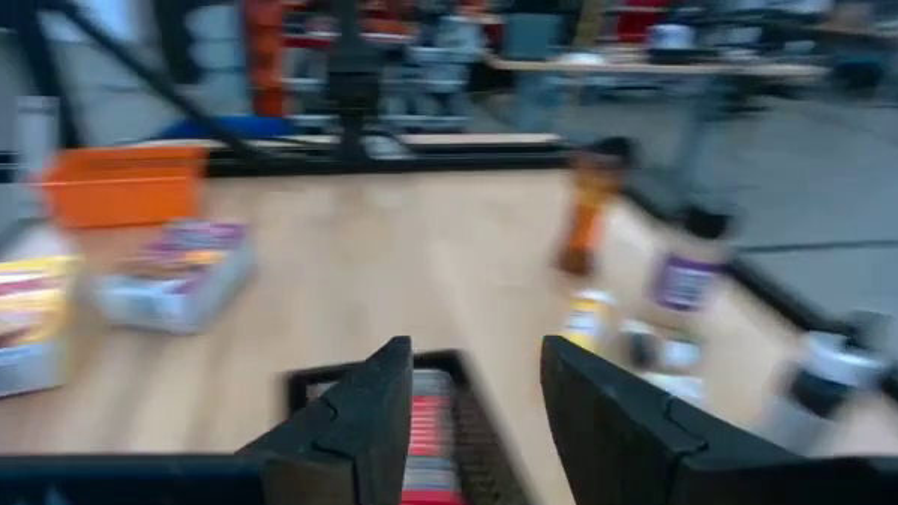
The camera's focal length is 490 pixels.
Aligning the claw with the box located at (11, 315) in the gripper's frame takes 29.0 cm left and 8.4 cm down.
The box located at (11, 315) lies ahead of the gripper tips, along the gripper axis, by 19.4 cm.
